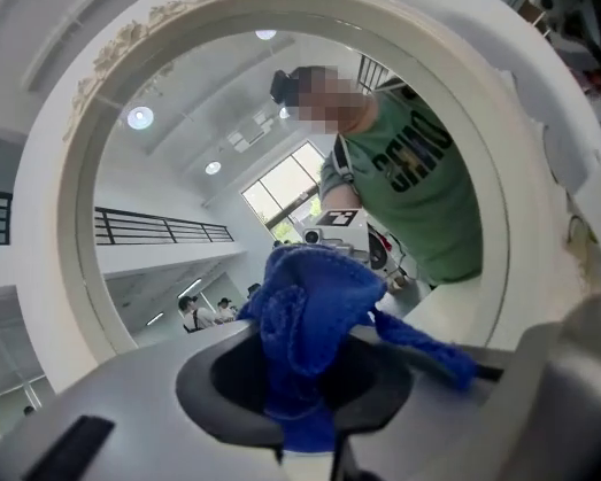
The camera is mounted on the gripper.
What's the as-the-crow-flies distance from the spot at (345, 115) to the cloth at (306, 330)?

~497 millimetres

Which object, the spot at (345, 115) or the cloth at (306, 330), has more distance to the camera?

the spot at (345, 115)

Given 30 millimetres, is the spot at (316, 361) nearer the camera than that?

nope

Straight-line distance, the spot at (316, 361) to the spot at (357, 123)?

Straight line: 530 millimetres.

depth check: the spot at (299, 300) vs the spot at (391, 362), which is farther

The spot at (299, 300) is deeper.

